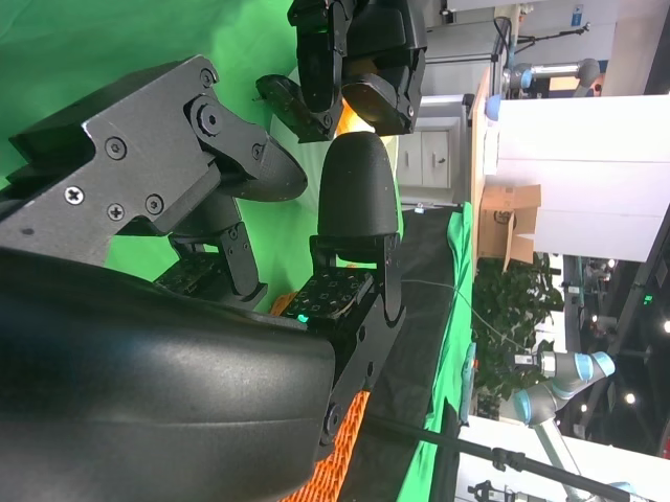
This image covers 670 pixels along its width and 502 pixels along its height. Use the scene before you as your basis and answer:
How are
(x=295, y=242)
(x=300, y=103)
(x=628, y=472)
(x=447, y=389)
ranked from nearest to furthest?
(x=300, y=103), (x=295, y=242), (x=447, y=389), (x=628, y=472)

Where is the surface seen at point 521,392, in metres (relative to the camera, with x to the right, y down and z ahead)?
(0.680, 0.535, 1.512)

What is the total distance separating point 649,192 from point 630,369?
4128 millimetres

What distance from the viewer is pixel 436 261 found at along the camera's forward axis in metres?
1.23

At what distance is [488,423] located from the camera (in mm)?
1886

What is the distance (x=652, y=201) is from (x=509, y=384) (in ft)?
8.07

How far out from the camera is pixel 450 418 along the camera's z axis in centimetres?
118.2

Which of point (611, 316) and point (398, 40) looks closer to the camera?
point (398, 40)

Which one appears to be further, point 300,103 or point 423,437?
point 423,437

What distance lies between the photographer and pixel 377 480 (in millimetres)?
833

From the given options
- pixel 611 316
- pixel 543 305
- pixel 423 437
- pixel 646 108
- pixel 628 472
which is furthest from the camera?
pixel 611 316

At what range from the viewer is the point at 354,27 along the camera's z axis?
0.26m

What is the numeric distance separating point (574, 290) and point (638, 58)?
114.47 inches

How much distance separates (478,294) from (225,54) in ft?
13.93

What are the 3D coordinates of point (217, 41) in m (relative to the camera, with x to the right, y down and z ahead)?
(-0.102, -0.174, 0.336)

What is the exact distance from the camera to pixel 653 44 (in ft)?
12.61

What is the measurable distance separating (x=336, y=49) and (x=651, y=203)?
258.9 centimetres

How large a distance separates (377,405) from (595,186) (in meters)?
1.95

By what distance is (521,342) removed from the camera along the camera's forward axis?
13.799ft

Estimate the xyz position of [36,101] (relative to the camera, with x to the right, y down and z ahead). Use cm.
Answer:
(-16.3, -8.0, 21.6)

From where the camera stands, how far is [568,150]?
83.60 inches

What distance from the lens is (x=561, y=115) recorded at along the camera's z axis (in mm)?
2033

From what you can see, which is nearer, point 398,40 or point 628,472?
point 398,40
